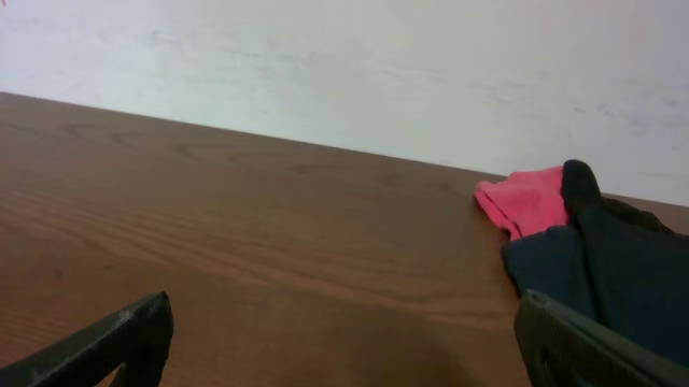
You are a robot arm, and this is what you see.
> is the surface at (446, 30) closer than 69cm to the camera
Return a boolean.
true
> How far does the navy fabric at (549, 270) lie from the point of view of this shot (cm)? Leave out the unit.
34.2
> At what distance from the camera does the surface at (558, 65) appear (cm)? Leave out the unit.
51.6
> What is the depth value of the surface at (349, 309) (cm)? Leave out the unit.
31.3
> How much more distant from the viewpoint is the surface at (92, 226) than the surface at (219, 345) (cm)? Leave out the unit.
10.1
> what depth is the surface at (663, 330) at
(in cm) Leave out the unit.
27.6
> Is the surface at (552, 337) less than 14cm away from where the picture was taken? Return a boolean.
true
